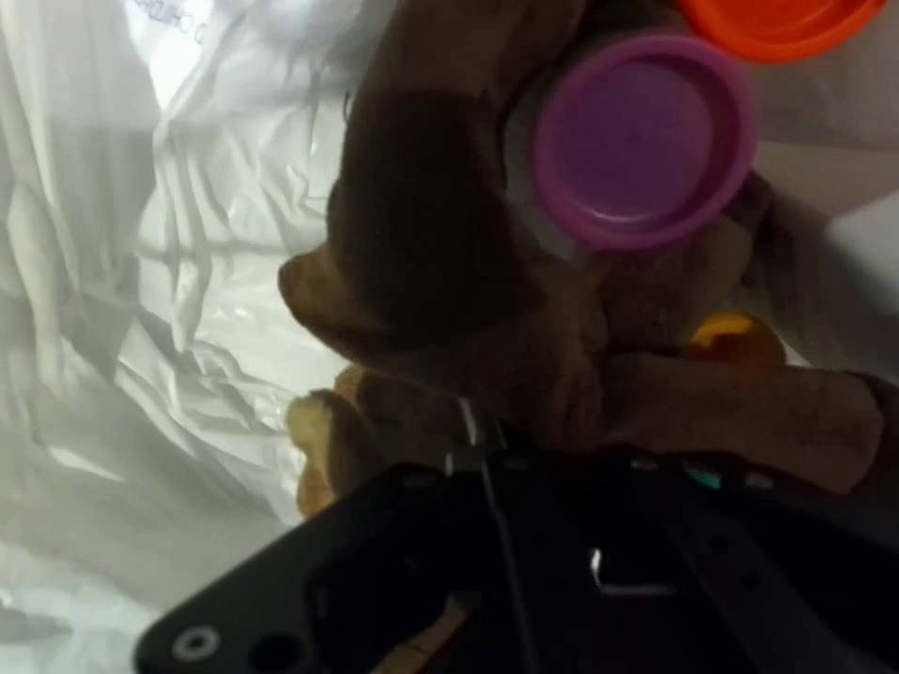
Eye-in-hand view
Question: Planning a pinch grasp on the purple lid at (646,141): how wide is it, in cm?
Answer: I'd put it at 5.1cm.

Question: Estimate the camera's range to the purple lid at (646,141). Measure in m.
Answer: Its depth is about 0.163m.

